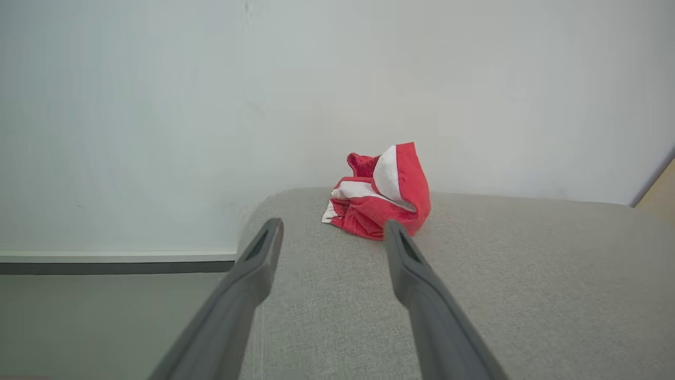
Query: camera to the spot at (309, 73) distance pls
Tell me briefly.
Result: It's about 18.6 inches away.
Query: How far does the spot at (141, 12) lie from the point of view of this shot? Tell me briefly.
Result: 14.6 inches from the camera.
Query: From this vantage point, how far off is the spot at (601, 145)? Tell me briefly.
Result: 29.1 inches, roughly.
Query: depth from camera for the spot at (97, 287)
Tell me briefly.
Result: Around 22.5 inches.
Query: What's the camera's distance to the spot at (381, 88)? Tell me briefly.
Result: Looks like 20.3 inches.
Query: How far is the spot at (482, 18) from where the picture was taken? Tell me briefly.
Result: Maybe 18.8 inches.
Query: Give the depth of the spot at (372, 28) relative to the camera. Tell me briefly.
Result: 17.9 inches or so.
